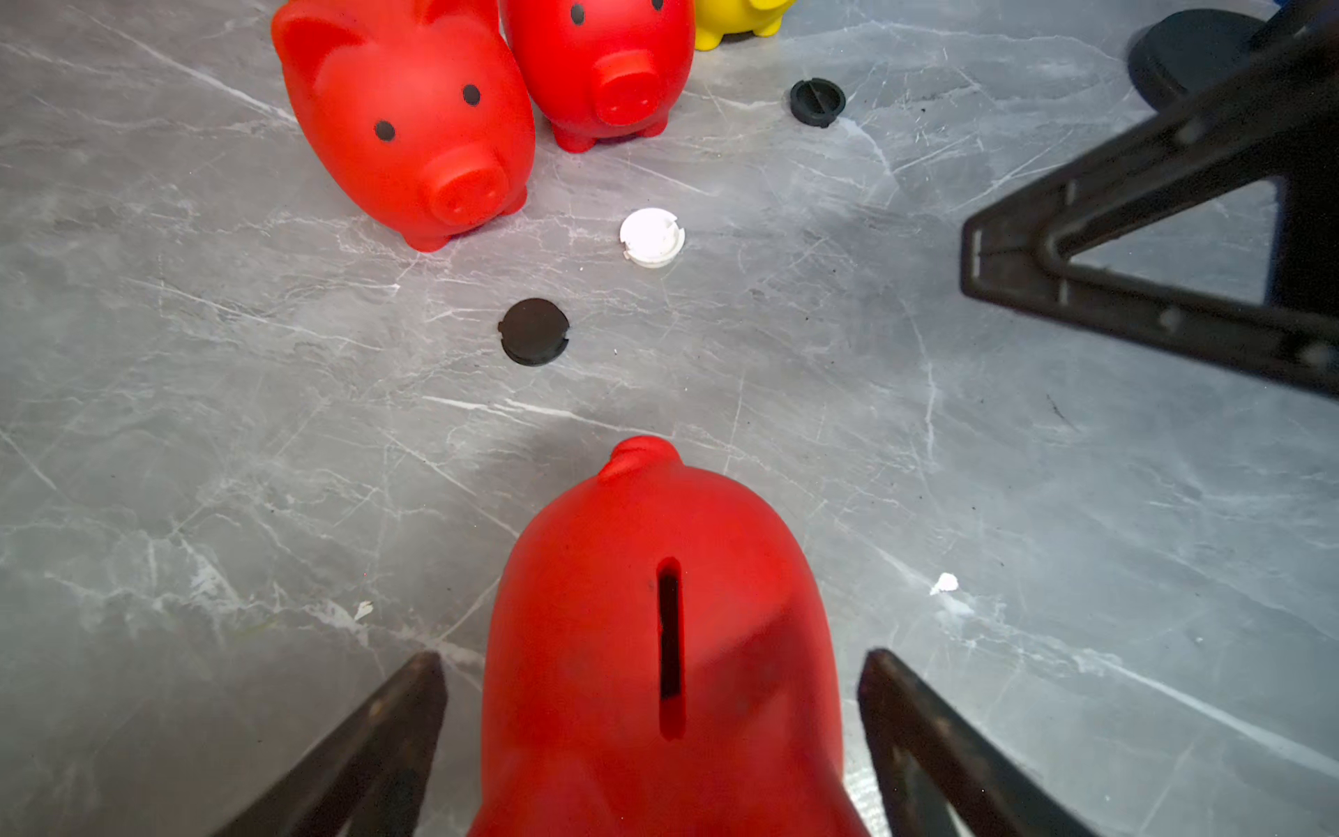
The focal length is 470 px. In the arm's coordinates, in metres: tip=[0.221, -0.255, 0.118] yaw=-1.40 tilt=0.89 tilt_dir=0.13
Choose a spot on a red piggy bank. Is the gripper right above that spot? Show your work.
Red piggy bank: pixel (402, 77)
Spot straight below the gripper: (642, 655)
Error right in the image ~ -0.096 m
Error up in the image ~ 0.192 m
Image right, in the arm's axes = (cos(yaw), sin(yaw)) = (cos(-1.40), sin(-1.40)) = (0.170, -0.985)
Image up, in the arm's axes = (-sin(yaw), cos(yaw)) = (0.985, 0.170)
Move = error right * image right + error up * image up = -0.096 * (0.170, -0.985) + 0.192 * (0.985, 0.170) = (0.173, 0.127) m
Goal = tip + move = (0.221, -0.255) + (0.173, 0.127) = (0.394, -0.128) m
Distance to move = sqrt(0.173**2 + 0.127**2) = 0.215 m
Lined up (within 0.02 m)? 0.215 >= 0.02, so no
